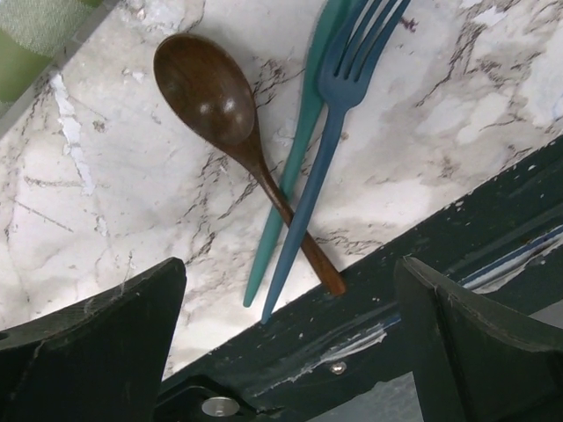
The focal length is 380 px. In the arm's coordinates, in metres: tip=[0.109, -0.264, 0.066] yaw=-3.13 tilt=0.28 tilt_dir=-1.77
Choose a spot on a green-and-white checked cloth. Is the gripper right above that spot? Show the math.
Green-and-white checked cloth: at (0, 37)
Spot straight below the gripper: (289, 200)
Error right in the picture ~ -0.094 m
Error up in the picture ~ 0.077 m
Picture right, in the arm's axes = (cos(yaw), sin(yaw)) = (cos(-3.13), sin(-3.13)) = (-1.000, -0.012)
Picture up, in the arm's axes = (-sin(yaw), cos(yaw)) = (0.012, -1.000)
Move = error right * picture right + error up * picture up = -0.094 * (-1.000, -0.012) + 0.077 * (0.012, -1.000) = (0.095, -0.076) m
Target = tip + move = (0.109, -0.264) + (0.095, -0.076) = (0.204, -0.340) m
Distance to move = sqrt(0.095**2 + (-0.076)**2) = 0.122 m
Lined up (within 0.02 m)? 0.122 >= 0.02, so no
